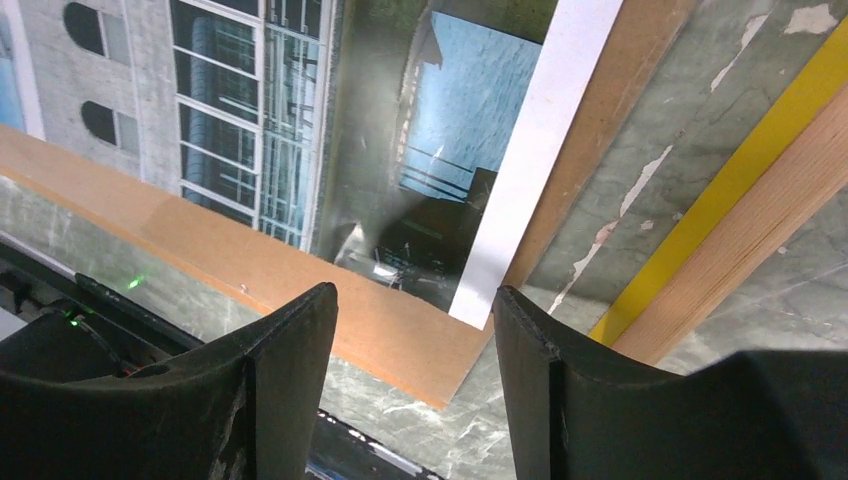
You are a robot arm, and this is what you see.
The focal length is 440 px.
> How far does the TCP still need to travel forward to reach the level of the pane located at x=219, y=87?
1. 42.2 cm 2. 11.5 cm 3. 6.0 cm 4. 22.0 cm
3.
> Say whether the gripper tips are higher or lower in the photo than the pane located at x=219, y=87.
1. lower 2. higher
1.
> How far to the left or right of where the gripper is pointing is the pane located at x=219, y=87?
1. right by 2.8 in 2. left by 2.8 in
2.
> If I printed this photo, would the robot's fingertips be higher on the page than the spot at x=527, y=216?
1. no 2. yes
1.
